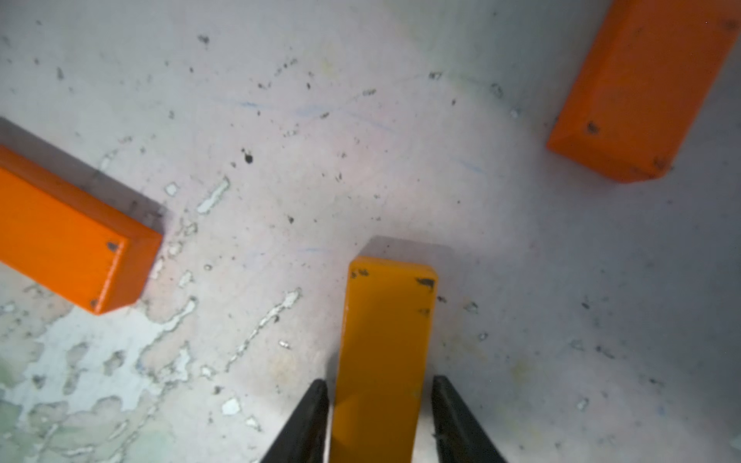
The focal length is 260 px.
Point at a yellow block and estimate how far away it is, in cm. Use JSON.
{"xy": [376, 426], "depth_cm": 8.4}
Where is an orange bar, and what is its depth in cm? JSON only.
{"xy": [86, 251], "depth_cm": 8.6}
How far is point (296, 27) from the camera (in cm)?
9.0
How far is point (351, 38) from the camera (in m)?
0.090
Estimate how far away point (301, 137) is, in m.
0.093
